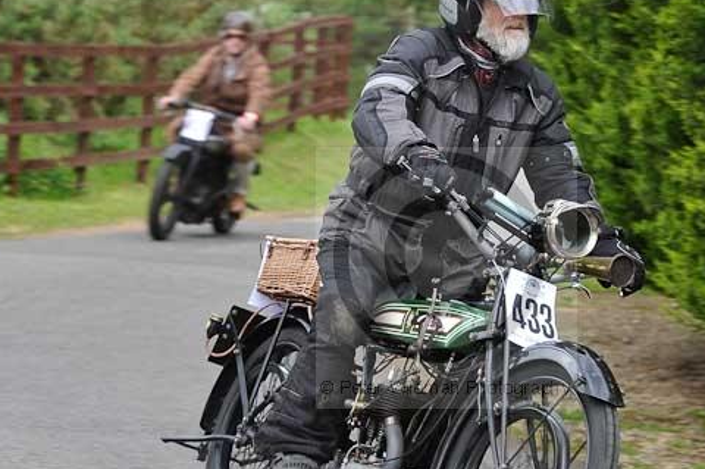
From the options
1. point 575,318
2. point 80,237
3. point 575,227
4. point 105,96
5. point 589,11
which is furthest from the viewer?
point 105,96

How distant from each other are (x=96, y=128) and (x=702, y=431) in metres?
25.2

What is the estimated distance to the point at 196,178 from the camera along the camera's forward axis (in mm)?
35561

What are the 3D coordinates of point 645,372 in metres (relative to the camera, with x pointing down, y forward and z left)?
(0.82, 21.59, -1.75)

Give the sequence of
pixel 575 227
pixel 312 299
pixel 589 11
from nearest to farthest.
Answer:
pixel 575 227
pixel 312 299
pixel 589 11

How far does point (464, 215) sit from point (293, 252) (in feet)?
6.95

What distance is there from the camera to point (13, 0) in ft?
154

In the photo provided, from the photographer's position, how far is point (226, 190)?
36209 millimetres

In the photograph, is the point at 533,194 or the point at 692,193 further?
the point at 692,193

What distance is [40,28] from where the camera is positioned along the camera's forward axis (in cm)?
4734

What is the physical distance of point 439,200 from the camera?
11.7 m

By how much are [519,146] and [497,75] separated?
31 cm

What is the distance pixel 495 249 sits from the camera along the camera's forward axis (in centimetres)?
1163

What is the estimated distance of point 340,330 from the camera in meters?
12.5

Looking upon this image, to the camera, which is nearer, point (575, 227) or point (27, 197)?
point (575, 227)

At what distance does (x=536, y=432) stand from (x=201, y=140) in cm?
2398

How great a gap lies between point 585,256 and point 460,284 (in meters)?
0.95

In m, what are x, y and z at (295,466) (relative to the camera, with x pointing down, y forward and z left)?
(0.81, 12.63, 0.20)

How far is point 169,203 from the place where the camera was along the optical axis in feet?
117

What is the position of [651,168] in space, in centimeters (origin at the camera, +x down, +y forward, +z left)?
(-36, 1961, -162)

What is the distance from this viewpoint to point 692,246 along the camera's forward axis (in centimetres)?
1737

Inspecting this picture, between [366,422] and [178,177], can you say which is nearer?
[366,422]

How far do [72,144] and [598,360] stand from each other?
35.1m
